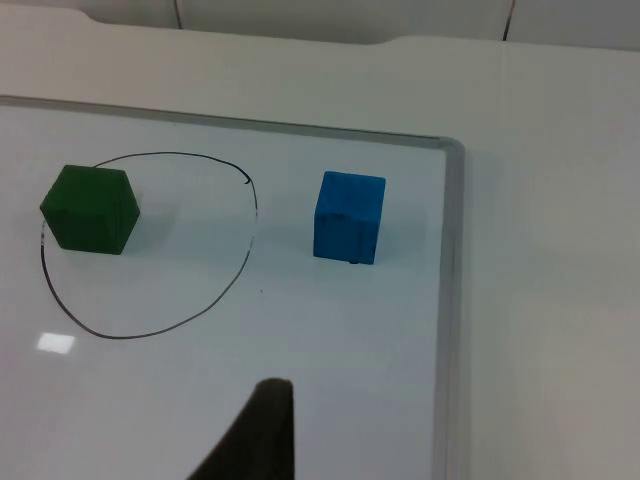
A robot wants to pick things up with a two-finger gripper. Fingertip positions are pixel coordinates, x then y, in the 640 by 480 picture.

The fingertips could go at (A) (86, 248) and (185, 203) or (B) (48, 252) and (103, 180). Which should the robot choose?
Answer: B

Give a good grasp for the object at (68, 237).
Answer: [[43, 239], [142, 194]]

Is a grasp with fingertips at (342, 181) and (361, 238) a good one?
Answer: No

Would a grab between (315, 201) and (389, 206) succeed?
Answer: Yes

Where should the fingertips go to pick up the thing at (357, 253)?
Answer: [[306, 217], [393, 228]]

